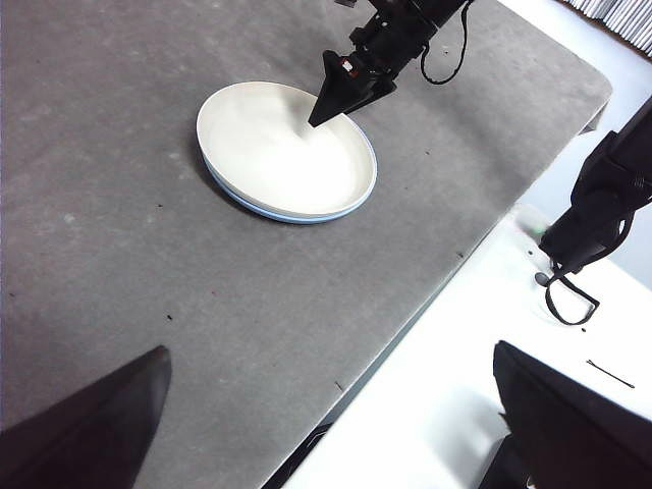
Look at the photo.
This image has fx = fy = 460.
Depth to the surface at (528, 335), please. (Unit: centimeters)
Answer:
about 49.1 centimeters
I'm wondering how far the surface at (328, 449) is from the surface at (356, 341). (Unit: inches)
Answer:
about 3.9 inches
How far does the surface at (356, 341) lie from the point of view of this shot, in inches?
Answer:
about 17.2 inches
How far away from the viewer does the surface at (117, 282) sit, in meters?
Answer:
about 0.404 meters
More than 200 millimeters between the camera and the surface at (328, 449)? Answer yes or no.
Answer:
yes
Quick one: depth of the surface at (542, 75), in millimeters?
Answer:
about 824 millimeters
